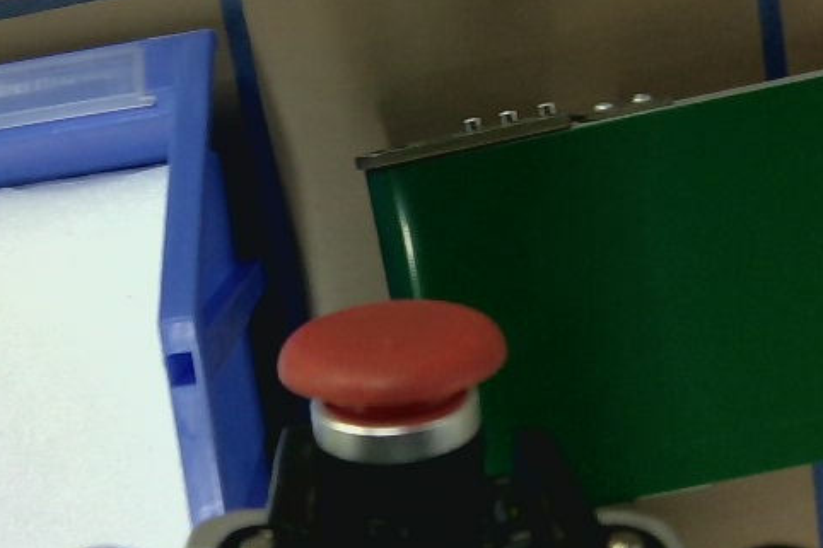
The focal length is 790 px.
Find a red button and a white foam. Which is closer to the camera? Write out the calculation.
Red button: at (395, 361), depth ≈ 13.7 cm
White foam: at (0, 309), depth ≈ 35.0 cm
Compare the depths: 13.7 < 35.0
Answer: red button
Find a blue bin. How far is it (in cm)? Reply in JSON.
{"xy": [127, 104], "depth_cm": 30.3}
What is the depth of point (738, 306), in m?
0.308
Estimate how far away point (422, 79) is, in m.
0.367
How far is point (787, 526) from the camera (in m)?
0.392
